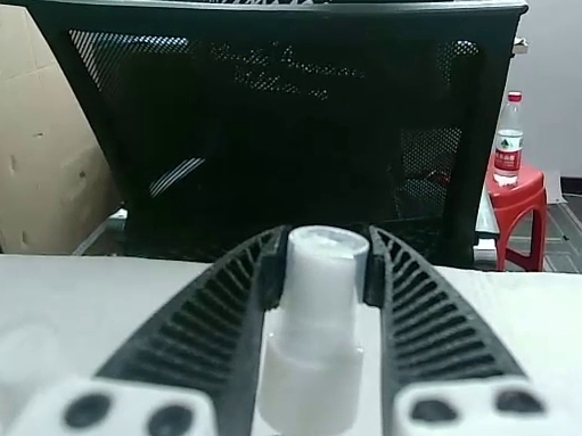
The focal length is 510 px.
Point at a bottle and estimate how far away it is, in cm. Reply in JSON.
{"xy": [508, 139], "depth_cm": 109.5}
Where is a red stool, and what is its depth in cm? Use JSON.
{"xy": [513, 200], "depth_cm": 109.6}
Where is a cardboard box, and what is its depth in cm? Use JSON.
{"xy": [42, 170], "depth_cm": 100.0}
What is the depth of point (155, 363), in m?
0.085
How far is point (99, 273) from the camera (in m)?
0.394
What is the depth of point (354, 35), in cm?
43.1
